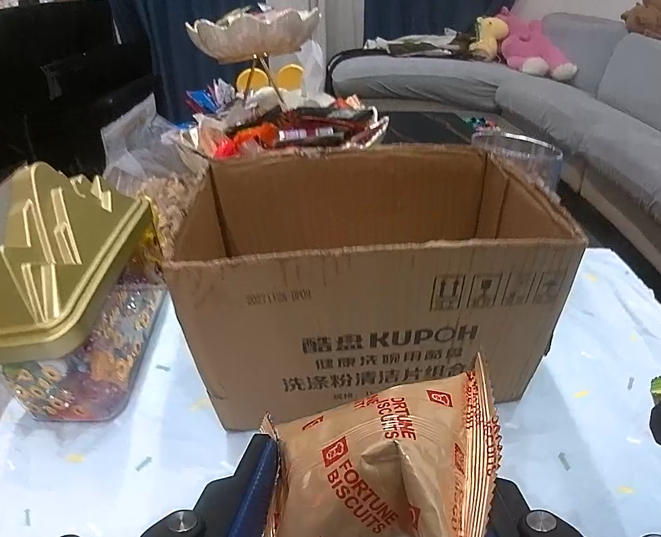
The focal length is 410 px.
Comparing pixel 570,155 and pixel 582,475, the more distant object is pixel 570,155.
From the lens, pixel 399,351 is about 23.6 cm away.
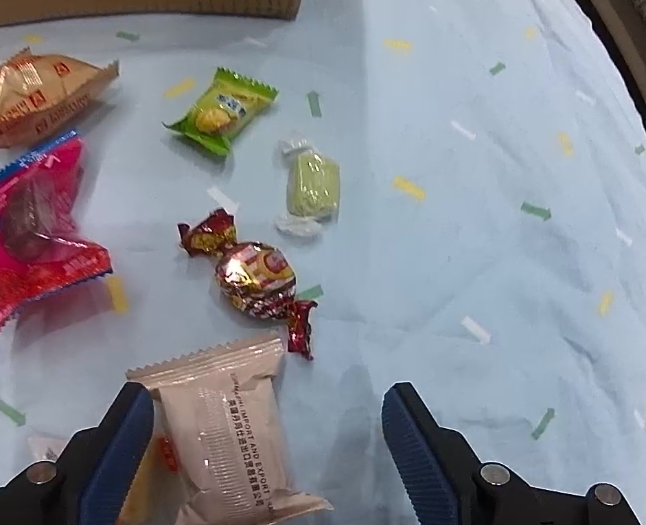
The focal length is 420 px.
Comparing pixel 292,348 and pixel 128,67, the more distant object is pixel 128,67.
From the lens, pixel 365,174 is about 17.2 cm away.
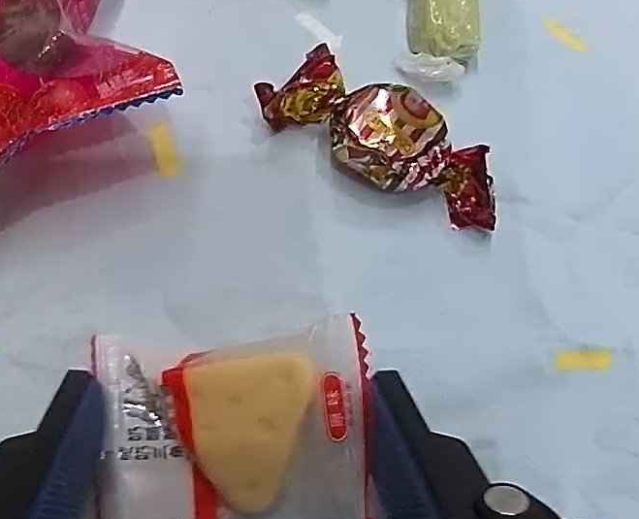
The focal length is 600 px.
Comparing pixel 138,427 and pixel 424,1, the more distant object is pixel 424,1.
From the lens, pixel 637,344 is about 13.8 cm away.
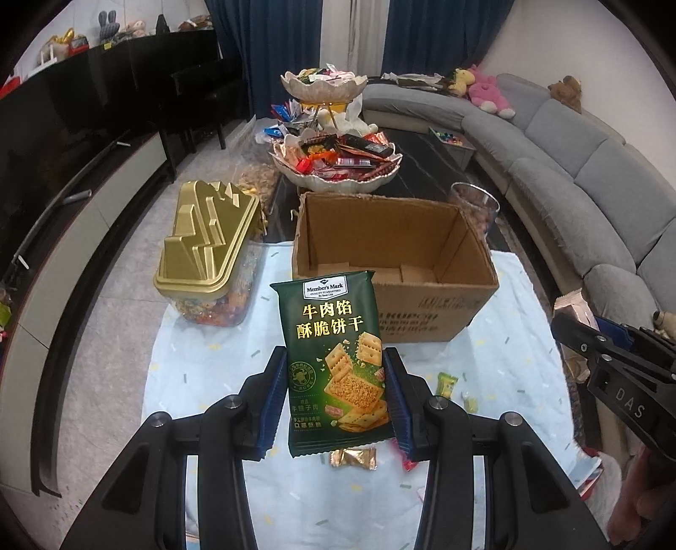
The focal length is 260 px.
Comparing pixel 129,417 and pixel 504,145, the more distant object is pixel 504,145.
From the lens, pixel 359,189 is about 46.4 cm away.
